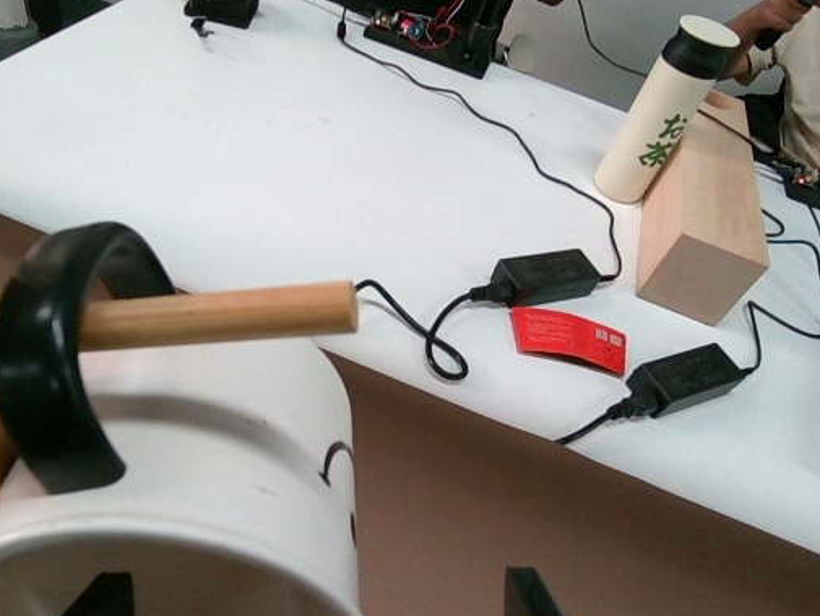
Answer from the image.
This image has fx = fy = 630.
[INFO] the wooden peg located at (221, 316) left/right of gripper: Left
